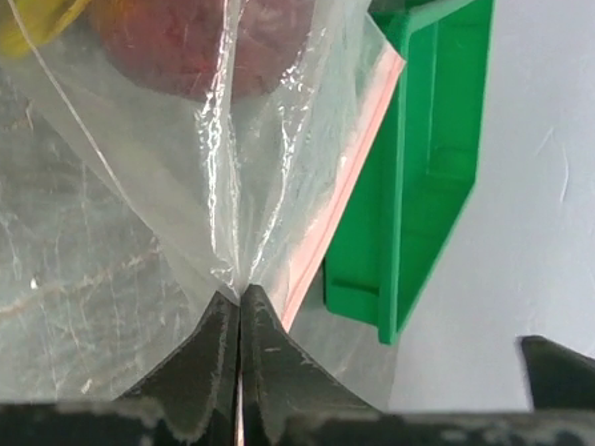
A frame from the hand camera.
The distance between the lens and the spot at pixel (x=581, y=171) is 75.4 cm.
The distance between the lens and the spot at pixel (x=457, y=260) is 80.2 cm.
The distance between the lens and the spot at pixel (x=457, y=87) is 69.9 cm.
